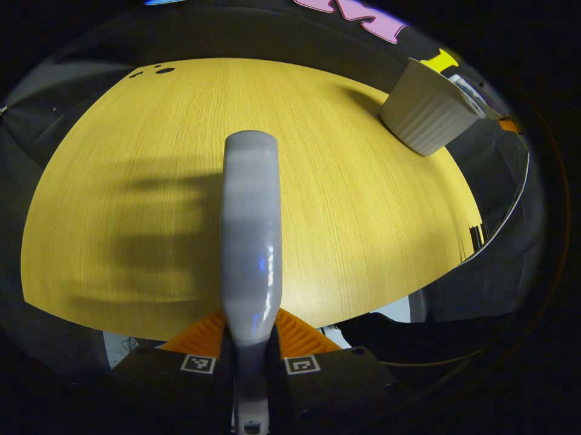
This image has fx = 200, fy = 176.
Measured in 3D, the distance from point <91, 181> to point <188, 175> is 139 millimeters.
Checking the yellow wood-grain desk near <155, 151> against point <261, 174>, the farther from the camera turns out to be the yellow wood-grain desk near <155, 151>.
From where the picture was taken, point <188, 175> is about 184 millimeters away.
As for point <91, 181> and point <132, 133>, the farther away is point <132, 133>.
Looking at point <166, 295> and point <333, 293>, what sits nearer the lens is point <166, 295>.
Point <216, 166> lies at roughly 198 millimeters from the camera.
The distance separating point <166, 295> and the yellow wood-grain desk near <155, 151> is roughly 190 millimeters.
